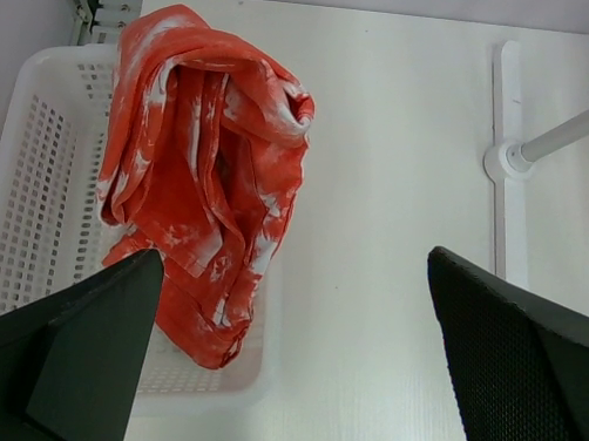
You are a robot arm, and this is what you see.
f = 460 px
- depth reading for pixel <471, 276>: 0.116 m
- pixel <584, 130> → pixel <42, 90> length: 0.565 m
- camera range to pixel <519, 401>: 0.090 m
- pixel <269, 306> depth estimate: 0.406 m
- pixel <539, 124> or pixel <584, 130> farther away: pixel <539, 124>
